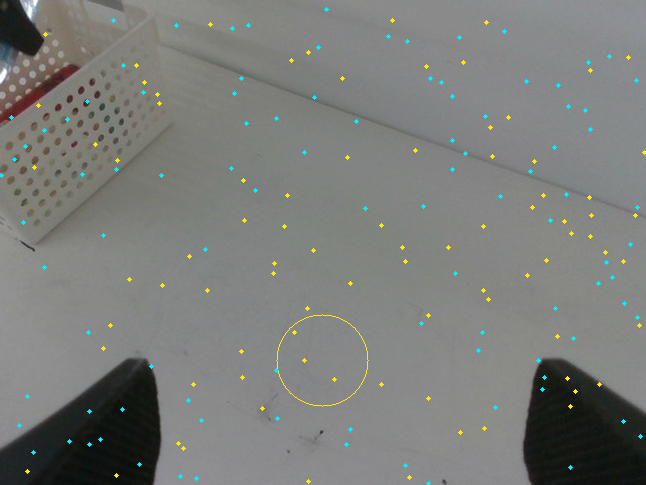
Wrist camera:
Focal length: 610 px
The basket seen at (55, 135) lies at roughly 59 centimeters from the camera.
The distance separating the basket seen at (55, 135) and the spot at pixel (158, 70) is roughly 15 centimeters.
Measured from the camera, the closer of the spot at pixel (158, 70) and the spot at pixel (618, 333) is the spot at pixel (618, 333).
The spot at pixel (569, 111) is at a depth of 61 centimeters.
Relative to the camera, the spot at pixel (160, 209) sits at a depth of 66 centimeters.
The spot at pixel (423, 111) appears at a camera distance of 72 centimeters.
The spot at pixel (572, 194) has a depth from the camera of 66 centimeters.
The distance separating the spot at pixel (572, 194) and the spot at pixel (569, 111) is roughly 10 centimeters.
